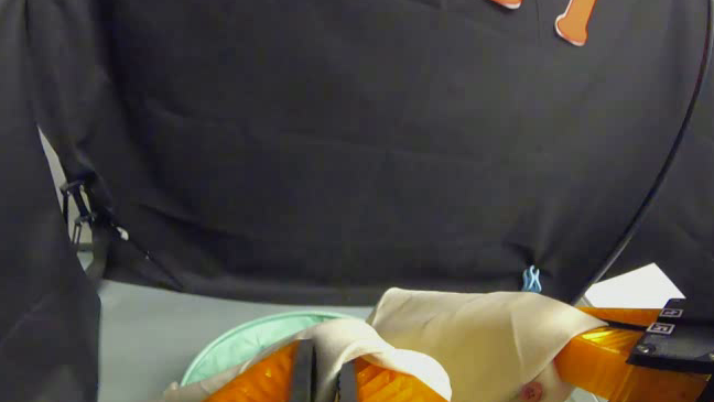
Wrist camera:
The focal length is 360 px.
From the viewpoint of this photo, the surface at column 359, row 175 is 82.9 centimeters away.
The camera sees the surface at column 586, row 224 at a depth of 106.8 centimeters.
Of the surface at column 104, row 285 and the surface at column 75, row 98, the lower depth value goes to the surface at column 75, row 98.
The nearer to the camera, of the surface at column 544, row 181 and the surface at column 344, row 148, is the surface at column 344, row 148.
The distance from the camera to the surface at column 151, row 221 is 78.2 centimeters.
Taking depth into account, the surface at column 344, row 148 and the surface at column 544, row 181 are 58.0 centimeters apart.
